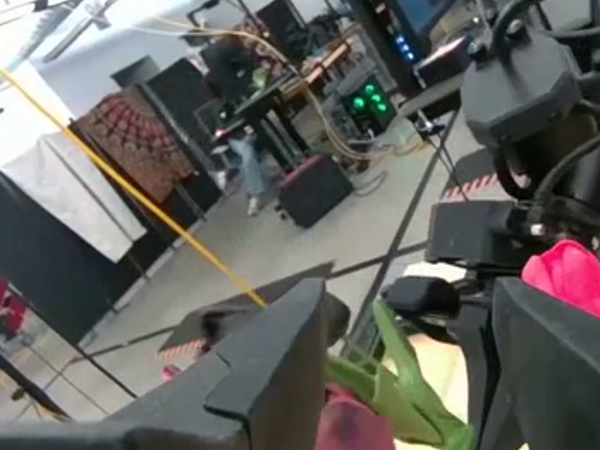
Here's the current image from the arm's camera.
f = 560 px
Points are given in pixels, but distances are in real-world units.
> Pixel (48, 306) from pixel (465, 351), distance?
522 centimetres
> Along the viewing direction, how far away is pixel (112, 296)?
543 centimetres
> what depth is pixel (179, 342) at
410 centimetres
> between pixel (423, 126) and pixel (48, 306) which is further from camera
pixel (48, 306)
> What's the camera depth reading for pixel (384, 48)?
130 centimetres
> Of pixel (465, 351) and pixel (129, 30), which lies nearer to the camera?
pixel (465, 351)
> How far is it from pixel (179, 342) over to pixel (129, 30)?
309 centimetres
